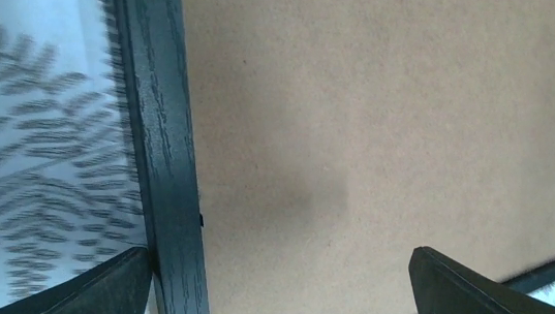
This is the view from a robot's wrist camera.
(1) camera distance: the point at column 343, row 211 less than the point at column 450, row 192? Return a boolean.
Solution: True
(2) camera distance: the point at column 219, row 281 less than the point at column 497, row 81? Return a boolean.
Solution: True
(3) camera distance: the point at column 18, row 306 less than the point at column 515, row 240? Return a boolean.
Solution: True
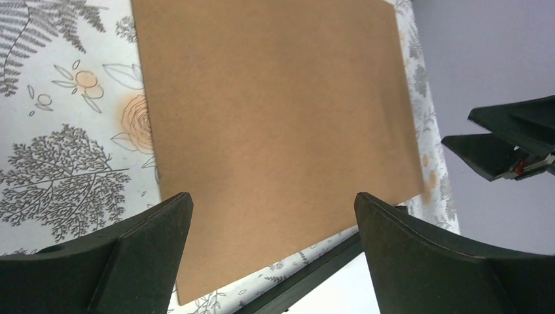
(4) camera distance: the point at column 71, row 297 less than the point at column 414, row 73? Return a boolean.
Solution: True
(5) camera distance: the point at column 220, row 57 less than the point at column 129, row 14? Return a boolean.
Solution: False
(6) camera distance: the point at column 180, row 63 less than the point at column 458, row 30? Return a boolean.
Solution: True
